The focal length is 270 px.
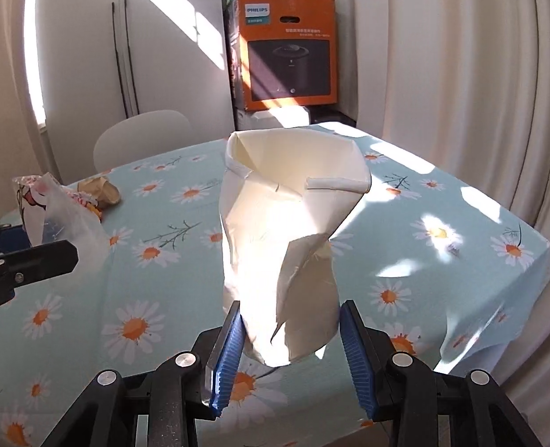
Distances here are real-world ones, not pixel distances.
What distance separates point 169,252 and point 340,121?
124.3 centimetres

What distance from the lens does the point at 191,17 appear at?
981 mm

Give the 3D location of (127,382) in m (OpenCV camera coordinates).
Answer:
(-0.048, 0.049, 0.067)

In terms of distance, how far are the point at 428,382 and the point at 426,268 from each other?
18.1cm

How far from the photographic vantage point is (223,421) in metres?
0.125

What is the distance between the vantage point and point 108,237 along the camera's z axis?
0.306 meters

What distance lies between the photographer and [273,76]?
40.45 inches

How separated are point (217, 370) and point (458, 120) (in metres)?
0.792

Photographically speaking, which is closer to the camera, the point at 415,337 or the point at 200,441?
the point at 200,441

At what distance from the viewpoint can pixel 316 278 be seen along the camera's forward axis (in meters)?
0.104

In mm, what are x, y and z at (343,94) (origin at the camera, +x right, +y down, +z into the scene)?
(325, -633, 1198)

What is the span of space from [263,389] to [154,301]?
123 mm

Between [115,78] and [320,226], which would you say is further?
[115,78]

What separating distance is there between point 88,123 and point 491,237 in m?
1.519

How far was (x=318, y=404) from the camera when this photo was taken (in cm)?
13.5

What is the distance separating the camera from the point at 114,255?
272mm

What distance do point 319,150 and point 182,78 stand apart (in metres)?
1.309

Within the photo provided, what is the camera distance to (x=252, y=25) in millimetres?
878

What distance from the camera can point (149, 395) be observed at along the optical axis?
6.3cm

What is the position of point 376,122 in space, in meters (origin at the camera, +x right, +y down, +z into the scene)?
(0.411, -0.420, 1.013)

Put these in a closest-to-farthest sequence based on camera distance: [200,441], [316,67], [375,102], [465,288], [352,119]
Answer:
[200,441]
[465,288]
[375,102]
[316,67]
[352,119]

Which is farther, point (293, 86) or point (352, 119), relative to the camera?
point (352, 119)

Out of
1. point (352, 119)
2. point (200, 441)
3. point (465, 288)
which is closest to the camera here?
point (200, 441)
